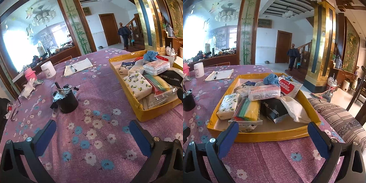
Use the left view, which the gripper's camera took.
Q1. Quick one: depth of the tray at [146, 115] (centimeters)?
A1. It's about 13 centimeters away.

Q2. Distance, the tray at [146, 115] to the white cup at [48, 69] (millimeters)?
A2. Just about 591 millimeters.

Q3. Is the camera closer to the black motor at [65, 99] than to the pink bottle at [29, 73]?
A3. Yes

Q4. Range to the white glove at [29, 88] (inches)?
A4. I'd say 18 inches.

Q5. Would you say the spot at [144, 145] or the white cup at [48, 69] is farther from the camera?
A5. the white cup at [48, 69]

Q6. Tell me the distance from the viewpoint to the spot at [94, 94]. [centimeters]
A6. Depth: 27 centimeters.

